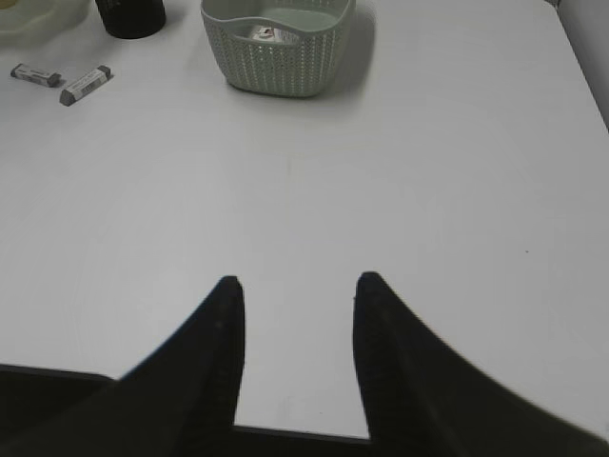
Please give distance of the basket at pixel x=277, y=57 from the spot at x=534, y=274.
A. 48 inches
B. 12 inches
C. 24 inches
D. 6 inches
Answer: B.
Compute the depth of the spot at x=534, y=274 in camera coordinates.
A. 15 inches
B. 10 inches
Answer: A.
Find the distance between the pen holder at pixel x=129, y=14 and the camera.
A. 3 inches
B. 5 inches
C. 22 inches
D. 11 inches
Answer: C.
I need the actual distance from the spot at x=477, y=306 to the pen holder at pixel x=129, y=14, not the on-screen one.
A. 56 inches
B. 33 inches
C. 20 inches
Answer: C.
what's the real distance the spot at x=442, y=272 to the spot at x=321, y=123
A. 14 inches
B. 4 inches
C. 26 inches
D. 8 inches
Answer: D.
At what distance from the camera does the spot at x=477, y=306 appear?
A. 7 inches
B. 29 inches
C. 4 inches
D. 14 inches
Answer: D.
